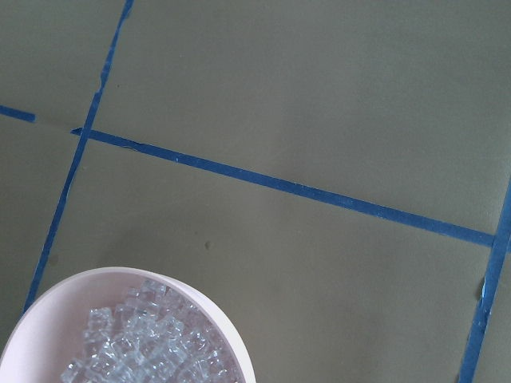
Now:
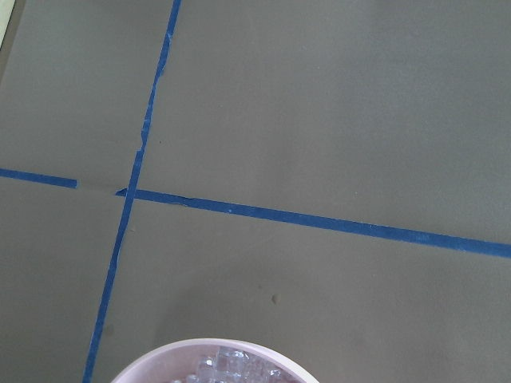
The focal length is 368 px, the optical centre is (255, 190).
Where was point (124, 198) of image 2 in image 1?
[78, 137]
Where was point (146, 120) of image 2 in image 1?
[107, 62]
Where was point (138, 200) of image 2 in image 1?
[92, 140]
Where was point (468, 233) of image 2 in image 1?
[387, 202]
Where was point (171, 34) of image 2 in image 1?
out of view
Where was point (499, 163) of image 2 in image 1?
[426, 141]
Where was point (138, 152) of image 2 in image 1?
[96, 94]
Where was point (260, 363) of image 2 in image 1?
[180, 298]
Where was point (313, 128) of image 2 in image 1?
[263, 88]
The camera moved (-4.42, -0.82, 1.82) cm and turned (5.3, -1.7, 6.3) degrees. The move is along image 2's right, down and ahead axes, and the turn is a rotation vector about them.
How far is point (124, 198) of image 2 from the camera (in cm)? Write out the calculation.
Same point in image 1: (78, 137)
Lens distortion: small
Corrected for the turn = (78, 137) rotated by (-5.3, 1.7, -6.3) degrees = (90, 190)
Parallax in x = 90 - 124 = -34 px
Pixels from centre = 90 - 255 = -165 px
Depth = (focal length · move right - pixels from centre · move ahead) / parallax = (368 · (-4.42) - (-165) · 1.82) / (-34) = (-1626.56 - (-300.3)) / (-34) = -1326.26 / (-34) = 39.0 cm
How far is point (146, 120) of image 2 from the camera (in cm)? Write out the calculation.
Same point in image 1: (107, 62)
Lens distortion: small
Corrected for the turn = (107, 62) rotated by (-5.3, 1.7, -6.3) degrees = (112, 116)
Parallax in x = 112 - 146 = -34 px
Pixels from centre = 112 - 255 = -143 px
Depth = (focal length · move right - pixels from centre · move ahead) / parallax = (368 · (-4.42) - (-143) · 1.82) / (-34) = (-1626.56 - (-260.26)) / (-34) = -1366.3 / (-34) = 40.2 cm
